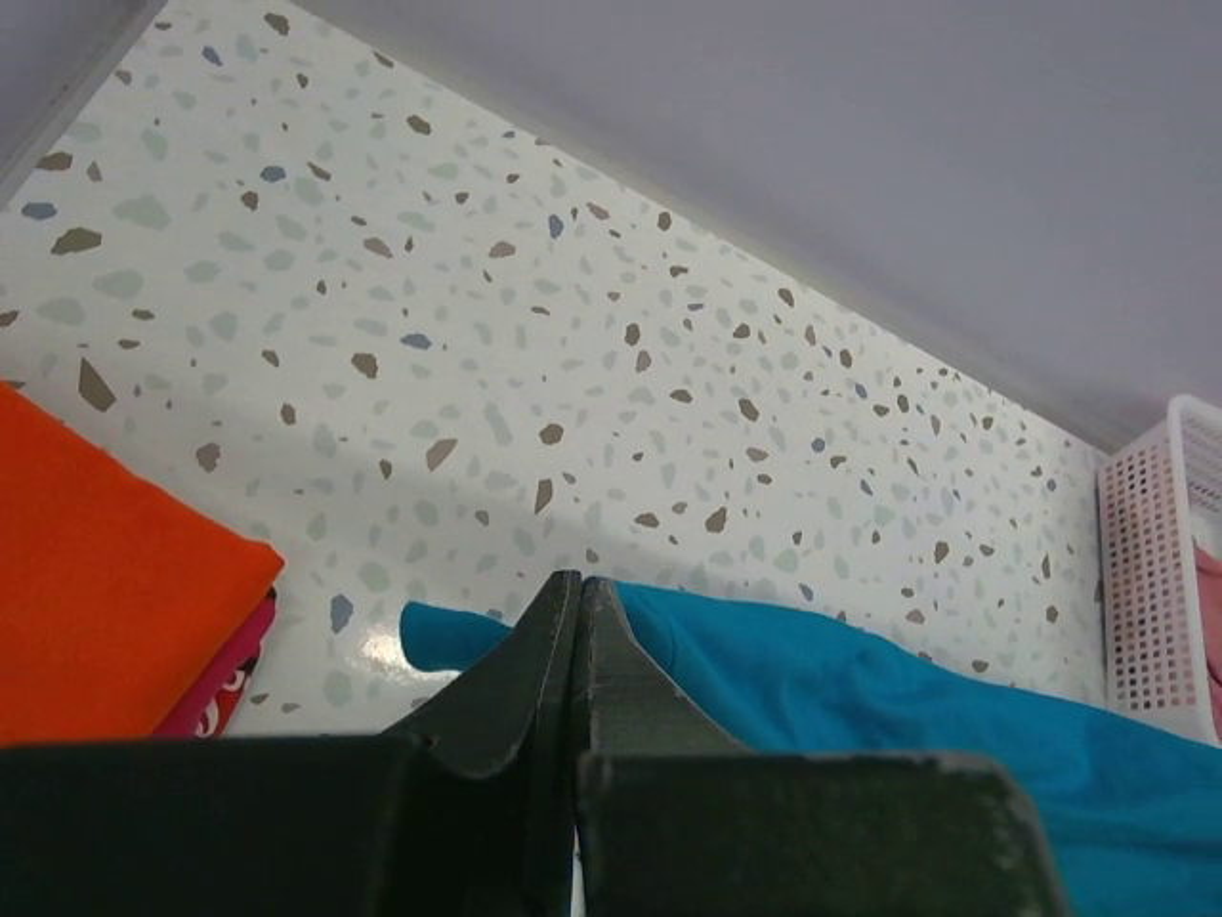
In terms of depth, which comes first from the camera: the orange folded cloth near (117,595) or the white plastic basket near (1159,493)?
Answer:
The nearer one is the orange folded cloth.
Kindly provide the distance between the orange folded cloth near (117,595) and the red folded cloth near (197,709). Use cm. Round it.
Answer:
Roughly 6 cm in a straight line.
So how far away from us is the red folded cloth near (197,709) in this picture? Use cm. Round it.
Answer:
That's 34 cm.
